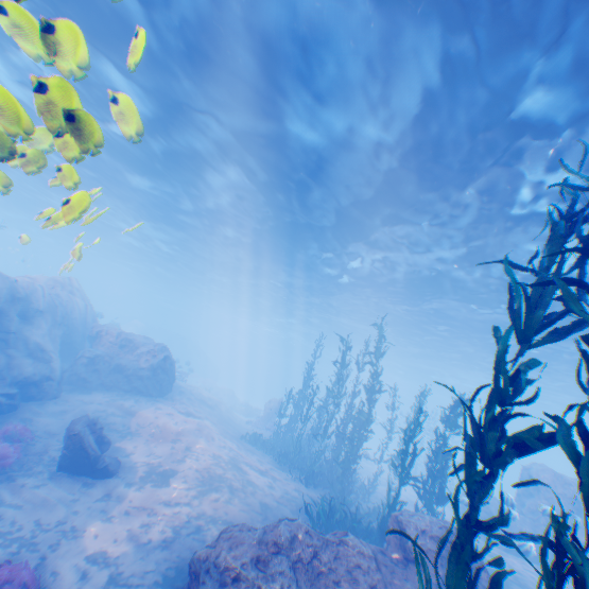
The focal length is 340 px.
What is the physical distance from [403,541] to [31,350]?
15.9 metres

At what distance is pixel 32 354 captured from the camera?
1454cm

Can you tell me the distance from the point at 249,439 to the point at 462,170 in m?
16.5

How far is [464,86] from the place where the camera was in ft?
31.4

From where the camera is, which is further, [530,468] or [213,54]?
[530,468]

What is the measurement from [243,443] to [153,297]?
6272 cm

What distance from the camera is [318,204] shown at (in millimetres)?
17485

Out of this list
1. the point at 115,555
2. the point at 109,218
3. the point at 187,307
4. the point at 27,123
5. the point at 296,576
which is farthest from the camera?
the point at 187,307

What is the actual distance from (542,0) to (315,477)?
1679cm

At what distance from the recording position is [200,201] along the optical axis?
22.0 metres

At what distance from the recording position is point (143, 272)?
166 feet

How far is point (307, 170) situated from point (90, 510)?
564 inches

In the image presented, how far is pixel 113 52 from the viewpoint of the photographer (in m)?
13.1

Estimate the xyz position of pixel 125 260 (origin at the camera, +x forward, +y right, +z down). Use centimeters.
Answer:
(4745, -2322, -454)

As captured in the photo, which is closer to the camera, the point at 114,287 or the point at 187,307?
the point at 114,287

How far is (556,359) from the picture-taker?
25297mm

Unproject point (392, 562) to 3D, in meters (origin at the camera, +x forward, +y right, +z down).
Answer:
(7.38, 2.22, 6.11)

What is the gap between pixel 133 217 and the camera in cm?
2947

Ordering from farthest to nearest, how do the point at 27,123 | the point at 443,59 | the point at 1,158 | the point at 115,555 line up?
the point at 443,59 → the point at 115,555 → the point at 1,158 → the point at 27,123

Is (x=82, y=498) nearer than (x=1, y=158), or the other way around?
(x=1, y=158)

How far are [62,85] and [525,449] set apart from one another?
6713mm

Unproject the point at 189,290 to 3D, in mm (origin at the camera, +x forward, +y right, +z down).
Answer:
(51373, -15768, -498)

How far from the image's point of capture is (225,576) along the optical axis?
18.8 feet
